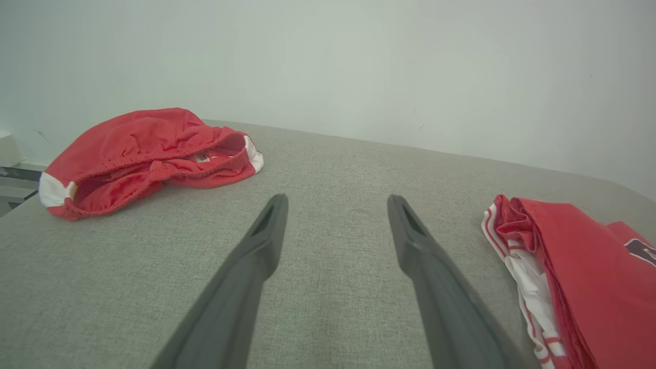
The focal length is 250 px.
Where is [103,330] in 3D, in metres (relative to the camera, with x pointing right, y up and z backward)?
(-0.151, -0.092, -0.157)

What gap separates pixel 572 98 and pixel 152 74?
3.415ft

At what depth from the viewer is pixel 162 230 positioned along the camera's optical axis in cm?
22.3

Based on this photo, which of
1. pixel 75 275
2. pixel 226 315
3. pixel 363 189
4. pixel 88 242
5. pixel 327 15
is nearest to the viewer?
pixel 226 315

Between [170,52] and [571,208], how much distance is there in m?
0.754

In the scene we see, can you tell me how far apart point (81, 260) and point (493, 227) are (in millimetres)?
385

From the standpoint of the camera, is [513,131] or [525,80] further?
[513,131]

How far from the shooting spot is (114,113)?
61.0cm

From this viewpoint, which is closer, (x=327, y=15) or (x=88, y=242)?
(x=88, y=242)

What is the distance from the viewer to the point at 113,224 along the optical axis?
22.2cm

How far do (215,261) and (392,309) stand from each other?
14.9 cm

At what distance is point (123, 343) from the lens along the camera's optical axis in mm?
153

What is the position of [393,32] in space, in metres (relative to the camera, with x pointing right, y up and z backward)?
(0.140, 0.349, -0.528)

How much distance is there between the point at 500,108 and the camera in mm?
618

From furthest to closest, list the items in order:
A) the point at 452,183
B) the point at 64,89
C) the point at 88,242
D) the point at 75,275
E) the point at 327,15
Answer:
the point at 64,89 → the point at 327,15 → the point at 452,183 → the point at 88,242 → the point at 75,275

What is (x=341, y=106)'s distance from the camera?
61.2 centimetres

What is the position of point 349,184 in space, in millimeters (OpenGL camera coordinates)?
(27, 12, -315)

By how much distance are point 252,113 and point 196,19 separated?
221 millimetres

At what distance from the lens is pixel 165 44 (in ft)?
1.754

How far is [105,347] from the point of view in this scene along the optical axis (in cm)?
15.0

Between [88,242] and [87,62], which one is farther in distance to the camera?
[87,62]

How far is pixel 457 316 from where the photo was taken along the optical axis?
5.9cm

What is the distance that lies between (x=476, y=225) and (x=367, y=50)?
451 millimetres
